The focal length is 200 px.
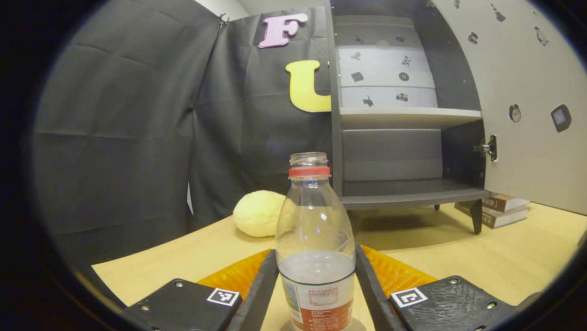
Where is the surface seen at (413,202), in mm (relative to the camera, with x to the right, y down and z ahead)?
(243, 92, 335)

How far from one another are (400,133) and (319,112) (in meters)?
0.369

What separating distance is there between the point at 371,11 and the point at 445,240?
102.8 cm

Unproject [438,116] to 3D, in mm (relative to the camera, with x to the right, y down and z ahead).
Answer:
(326, -122, 333)

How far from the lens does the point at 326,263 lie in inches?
4.22

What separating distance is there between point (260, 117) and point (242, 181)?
367 mm

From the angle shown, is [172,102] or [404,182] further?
[172,102]

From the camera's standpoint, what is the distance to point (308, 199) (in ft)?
0.402

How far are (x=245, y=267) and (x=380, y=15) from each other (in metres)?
1.063

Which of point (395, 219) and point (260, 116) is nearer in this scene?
point (395, 219)

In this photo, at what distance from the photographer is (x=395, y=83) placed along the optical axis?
1.916 ft

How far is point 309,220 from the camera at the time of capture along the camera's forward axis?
11.8cm

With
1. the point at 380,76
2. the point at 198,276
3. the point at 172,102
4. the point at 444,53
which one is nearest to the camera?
the point at 198,276

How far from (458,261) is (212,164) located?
1.060m

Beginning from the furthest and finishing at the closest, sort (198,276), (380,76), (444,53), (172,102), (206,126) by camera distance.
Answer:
(206,126) → (172,102) → (380,76) → (444,53) → (198,276)

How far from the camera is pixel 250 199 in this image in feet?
1.713

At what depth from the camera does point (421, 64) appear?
0.539 metres

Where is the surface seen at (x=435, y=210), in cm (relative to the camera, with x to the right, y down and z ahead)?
(48.8, 19.1, 52.4)

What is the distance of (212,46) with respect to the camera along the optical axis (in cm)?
91.6

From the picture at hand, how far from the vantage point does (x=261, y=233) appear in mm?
493

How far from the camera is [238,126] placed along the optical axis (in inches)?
35.68

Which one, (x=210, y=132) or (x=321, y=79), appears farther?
(x=210, y=132)

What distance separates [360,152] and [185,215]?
0.895 metres
